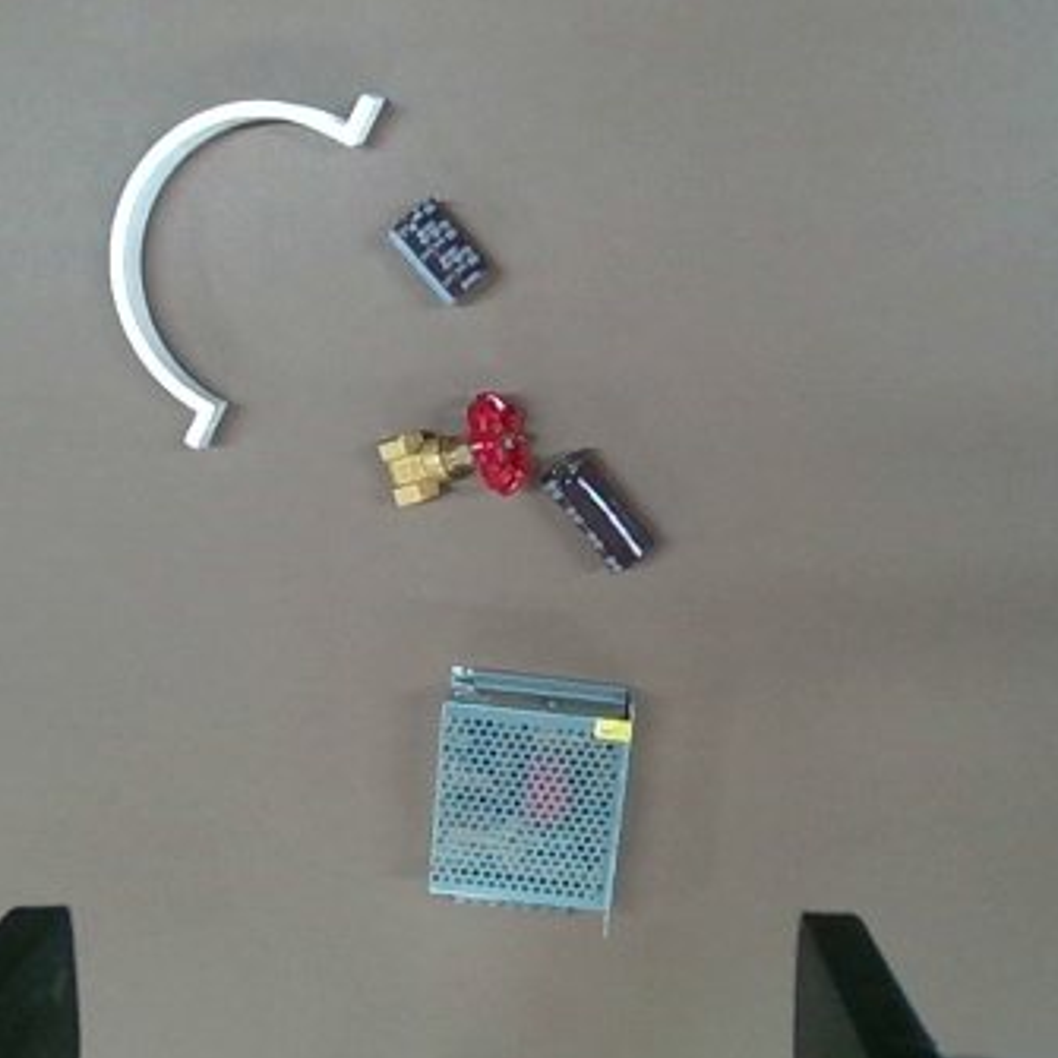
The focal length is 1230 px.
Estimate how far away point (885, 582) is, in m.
0.645
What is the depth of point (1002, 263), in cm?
60.8
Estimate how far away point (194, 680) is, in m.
0.683
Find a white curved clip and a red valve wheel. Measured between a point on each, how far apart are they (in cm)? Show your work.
White curved clip: pixel (140, 194), depth: about 61.3 cm
Red valve wheel: pixel (497, 437), depth: about 59.9 cm
Offset in the image plane: about 21.7 cm
Depth offset = 61.3 - 59.9 = 1.4 cm
Total distance = sqrt(offset in the image plane^2 + depth offset^2) = sqrt(21.7^2 + 1.4^2) = 21.7 cm
